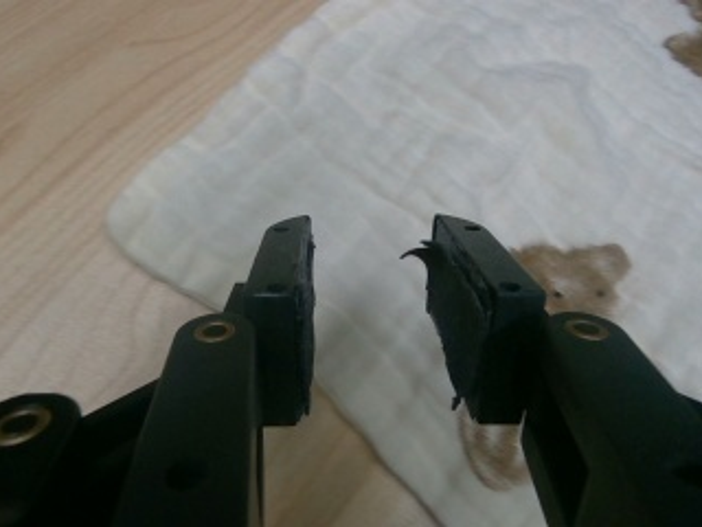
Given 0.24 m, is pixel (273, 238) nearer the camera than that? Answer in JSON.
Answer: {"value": true}
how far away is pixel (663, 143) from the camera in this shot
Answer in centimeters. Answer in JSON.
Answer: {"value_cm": 16.4}
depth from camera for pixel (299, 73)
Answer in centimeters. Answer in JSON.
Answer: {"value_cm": 15.9}
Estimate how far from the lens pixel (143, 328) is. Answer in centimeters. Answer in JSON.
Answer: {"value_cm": 12.9}
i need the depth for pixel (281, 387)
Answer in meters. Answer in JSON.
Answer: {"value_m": 0.081}
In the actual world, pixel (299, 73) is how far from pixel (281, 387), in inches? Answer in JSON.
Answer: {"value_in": 4.6}
